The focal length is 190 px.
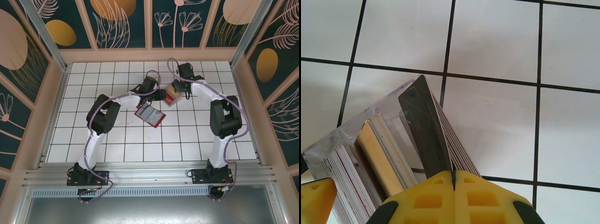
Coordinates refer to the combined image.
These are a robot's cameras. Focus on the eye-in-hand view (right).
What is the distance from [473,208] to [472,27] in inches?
7.60

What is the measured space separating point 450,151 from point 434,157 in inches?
0.46

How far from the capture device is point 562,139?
7.34 inches

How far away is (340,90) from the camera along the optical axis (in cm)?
19.0

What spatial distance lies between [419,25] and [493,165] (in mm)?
169

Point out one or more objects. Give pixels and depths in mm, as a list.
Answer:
- dark card [425,126]: 112 mm

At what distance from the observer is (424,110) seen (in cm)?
11.1

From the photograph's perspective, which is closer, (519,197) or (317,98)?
(519,197)

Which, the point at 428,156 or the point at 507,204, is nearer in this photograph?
the point at 507,204

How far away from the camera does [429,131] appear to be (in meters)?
0.11

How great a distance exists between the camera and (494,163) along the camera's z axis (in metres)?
0.18

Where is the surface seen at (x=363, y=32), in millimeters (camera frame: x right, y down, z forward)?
(-95, -89, 200)

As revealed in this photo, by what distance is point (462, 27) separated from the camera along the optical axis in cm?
20.3

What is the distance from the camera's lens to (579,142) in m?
0.19

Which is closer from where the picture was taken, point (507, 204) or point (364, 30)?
point (507, 204)

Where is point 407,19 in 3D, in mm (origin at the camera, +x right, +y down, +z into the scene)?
(-47, -105, 203)

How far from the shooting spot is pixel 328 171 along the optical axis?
129 mm

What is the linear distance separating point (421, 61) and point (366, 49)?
0.199 ft
